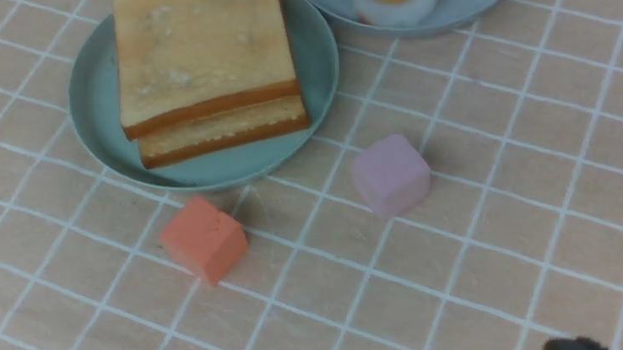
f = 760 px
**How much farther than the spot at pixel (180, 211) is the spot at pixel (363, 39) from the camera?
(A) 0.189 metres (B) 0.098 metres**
B

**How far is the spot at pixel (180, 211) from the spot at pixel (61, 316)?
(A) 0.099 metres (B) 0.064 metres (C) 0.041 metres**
A

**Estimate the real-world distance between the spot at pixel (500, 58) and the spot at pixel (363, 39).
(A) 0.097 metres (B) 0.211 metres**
A

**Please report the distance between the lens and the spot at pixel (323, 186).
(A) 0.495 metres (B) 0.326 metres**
A

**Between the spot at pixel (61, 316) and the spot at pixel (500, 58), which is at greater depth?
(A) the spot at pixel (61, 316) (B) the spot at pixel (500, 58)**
B

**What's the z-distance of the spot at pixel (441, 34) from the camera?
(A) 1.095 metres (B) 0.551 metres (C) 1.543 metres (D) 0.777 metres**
B

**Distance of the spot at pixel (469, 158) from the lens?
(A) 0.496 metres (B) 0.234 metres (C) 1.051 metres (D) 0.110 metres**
A

